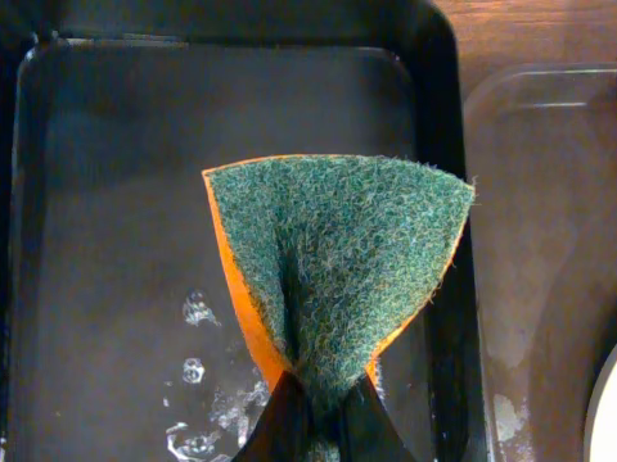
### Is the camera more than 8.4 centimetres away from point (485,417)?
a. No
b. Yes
b

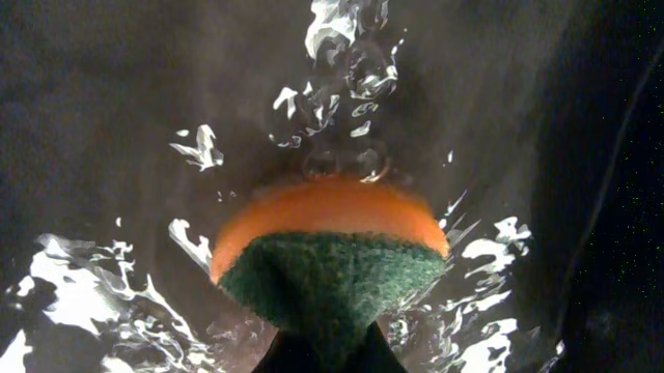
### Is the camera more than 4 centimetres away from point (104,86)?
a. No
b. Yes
b

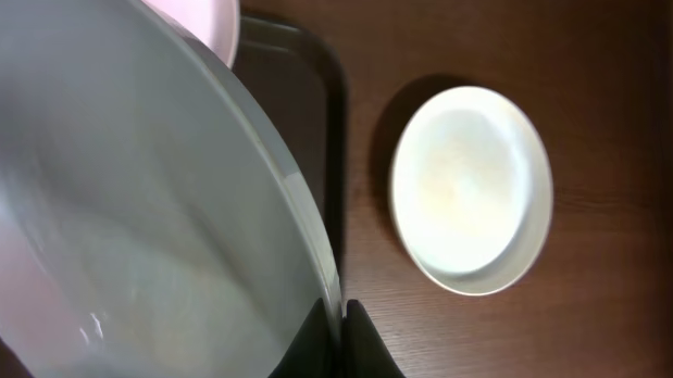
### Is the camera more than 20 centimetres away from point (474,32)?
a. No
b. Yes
b

